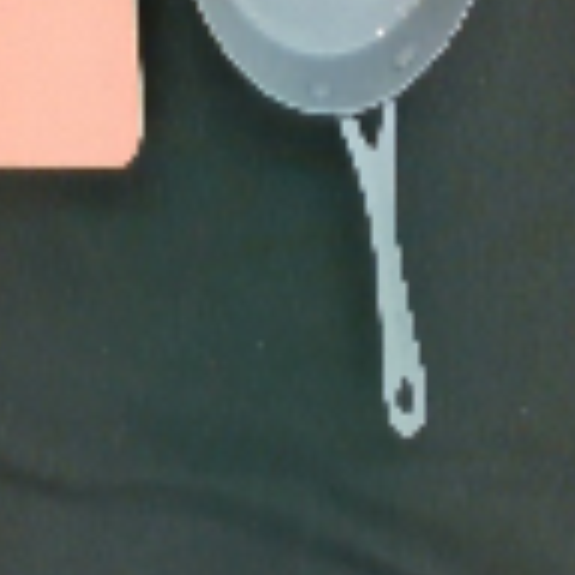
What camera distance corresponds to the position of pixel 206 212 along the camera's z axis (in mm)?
328

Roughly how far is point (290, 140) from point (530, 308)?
128 millimetres

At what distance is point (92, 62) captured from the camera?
0.279 meters

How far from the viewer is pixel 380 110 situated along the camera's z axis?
1.048ft

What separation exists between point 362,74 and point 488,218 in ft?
0.263

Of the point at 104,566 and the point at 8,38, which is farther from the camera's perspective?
the point at 104,566

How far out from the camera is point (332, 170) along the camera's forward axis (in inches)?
12.85

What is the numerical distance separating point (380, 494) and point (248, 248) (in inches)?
4.75

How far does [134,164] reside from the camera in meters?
0.322

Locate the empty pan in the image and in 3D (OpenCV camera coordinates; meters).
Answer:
(332, 2), at (0.018, -0.087, 0.305)

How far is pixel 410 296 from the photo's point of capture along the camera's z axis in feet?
1.129

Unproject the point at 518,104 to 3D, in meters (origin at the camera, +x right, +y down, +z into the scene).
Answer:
(0.099, -0.059, 0.323)

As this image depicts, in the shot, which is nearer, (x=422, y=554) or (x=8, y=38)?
(x=8, y=38)

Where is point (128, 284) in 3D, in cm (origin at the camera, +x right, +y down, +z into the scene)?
(-7.3, -0.1, 33.5)

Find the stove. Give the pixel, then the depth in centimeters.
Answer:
(8, 62), 27.8 centimeters

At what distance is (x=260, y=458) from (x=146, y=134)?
5.18 inches

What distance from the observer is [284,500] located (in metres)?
0.372

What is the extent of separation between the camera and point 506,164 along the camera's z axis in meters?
0.330
